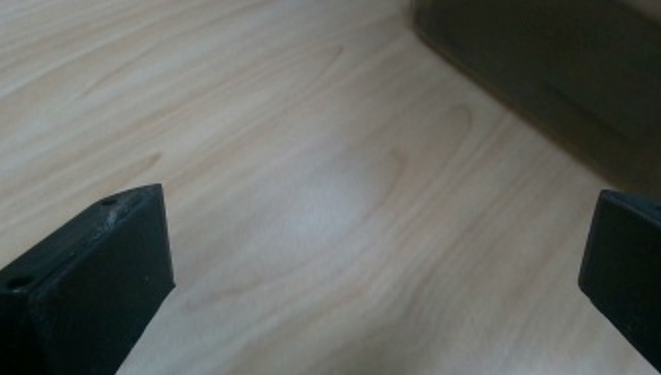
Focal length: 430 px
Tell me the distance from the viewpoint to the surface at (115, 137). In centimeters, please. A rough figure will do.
Approximately 17 cm.
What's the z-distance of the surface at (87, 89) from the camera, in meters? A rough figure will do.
Approximately 0.18 m.
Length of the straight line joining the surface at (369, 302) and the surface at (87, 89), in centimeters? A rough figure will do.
Approximately 15 cm.
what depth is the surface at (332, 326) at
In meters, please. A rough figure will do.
Approximately 0.14 m.
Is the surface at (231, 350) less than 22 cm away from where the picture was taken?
Yes.
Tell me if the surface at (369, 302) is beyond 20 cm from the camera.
No.
